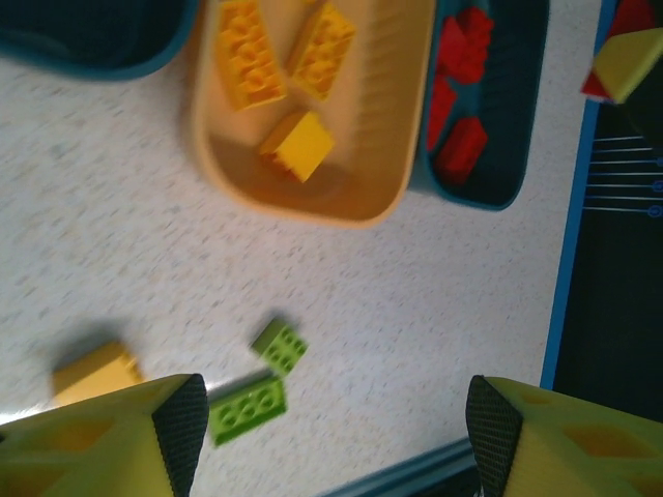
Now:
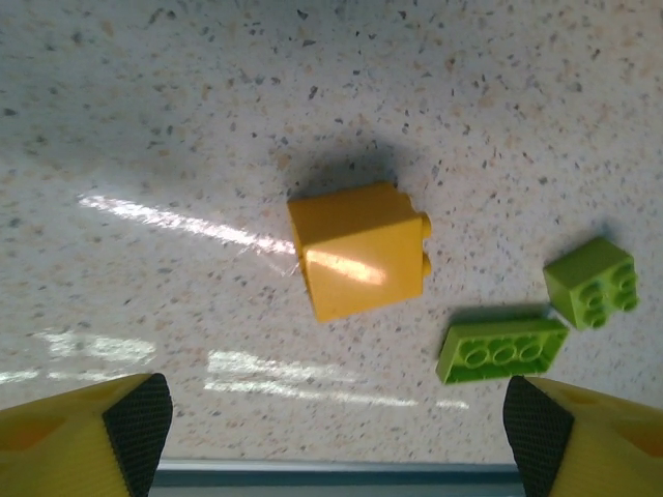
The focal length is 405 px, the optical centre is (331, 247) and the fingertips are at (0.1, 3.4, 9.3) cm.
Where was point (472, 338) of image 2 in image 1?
[223, 406]
